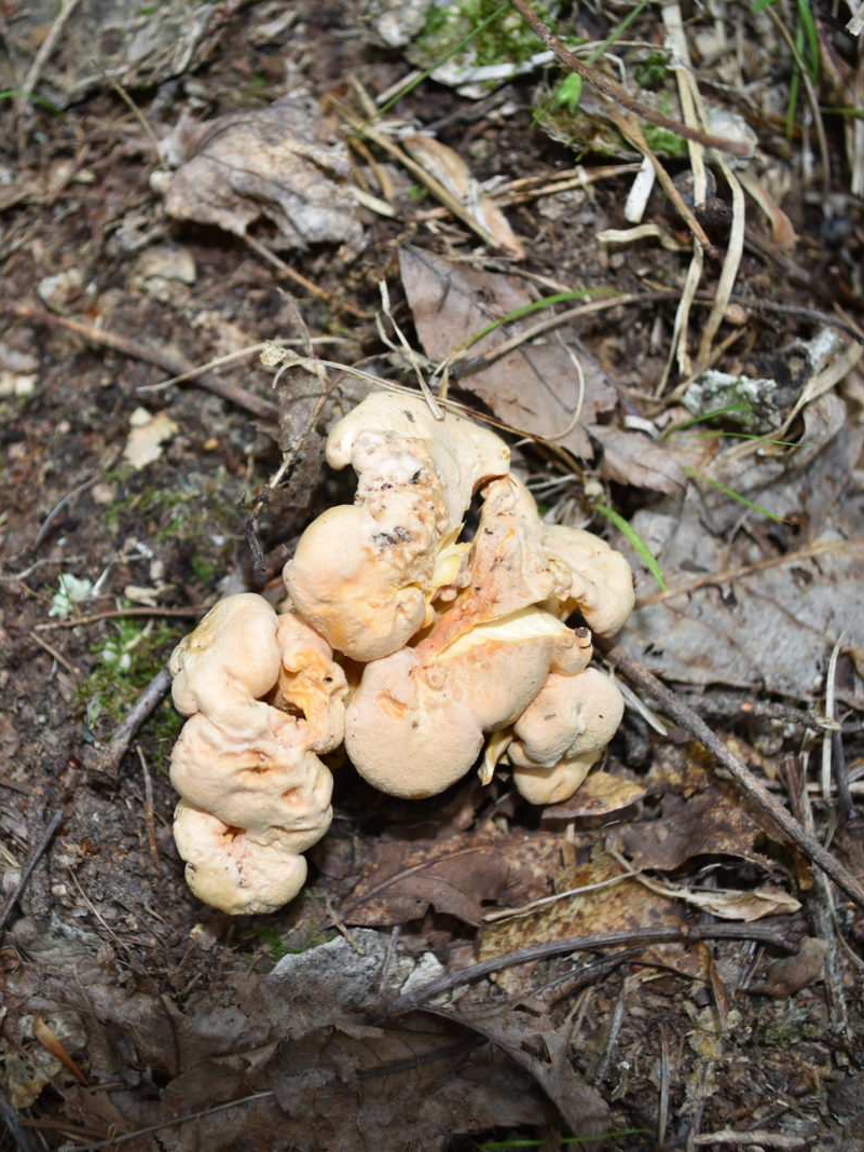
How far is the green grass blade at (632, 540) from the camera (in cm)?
46.9
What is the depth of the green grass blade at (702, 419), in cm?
50.4
